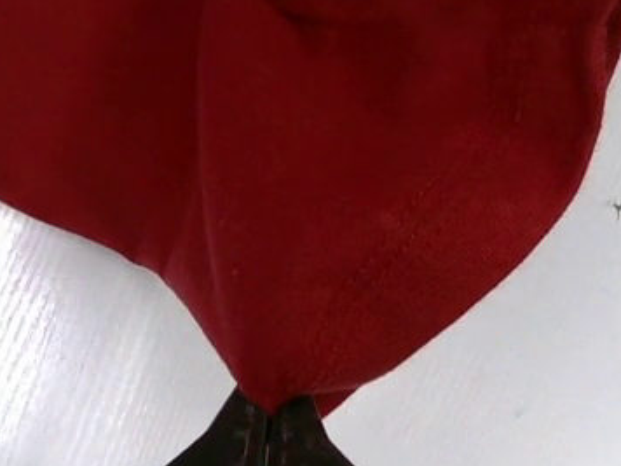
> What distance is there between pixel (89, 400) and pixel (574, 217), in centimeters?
21.9
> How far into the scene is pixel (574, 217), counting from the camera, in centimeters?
30.4
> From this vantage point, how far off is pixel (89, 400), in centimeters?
25.7
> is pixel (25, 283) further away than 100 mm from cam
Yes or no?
Yes
